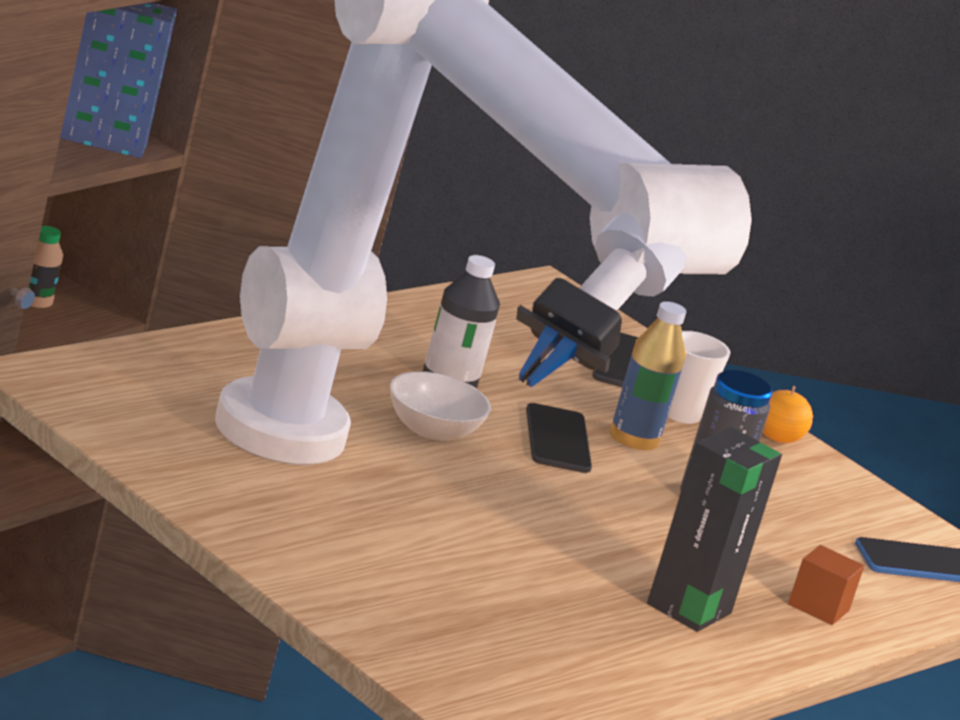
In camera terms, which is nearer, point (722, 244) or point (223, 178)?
point (722, 244)

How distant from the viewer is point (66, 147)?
4.48 m

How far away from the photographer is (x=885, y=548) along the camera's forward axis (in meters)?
3.77

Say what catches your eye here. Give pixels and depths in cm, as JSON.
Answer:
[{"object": "box", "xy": [714, 528], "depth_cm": 346.7}, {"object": "block", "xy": [826, 584], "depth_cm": 358.5}]

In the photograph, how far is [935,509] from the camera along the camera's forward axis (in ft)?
19.76

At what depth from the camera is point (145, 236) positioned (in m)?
4.62

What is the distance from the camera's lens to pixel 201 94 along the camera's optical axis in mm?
4522

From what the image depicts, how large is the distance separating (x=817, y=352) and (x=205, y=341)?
106.68 inches

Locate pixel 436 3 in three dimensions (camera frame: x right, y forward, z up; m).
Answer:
(-0.043, 3.383, 0.354)

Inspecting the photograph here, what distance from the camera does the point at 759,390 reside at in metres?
3.72

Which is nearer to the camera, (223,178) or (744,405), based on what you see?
(744,405)

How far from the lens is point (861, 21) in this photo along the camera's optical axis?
609.4 cm

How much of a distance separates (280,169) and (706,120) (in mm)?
1741

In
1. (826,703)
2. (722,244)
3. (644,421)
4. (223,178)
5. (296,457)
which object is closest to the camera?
(722,244)

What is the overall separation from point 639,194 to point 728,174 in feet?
0.36

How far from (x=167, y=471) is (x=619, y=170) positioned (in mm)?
586

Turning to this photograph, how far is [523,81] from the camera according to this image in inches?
132.36

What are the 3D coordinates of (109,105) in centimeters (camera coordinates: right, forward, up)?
(-48.6, 447.6, 33.4)
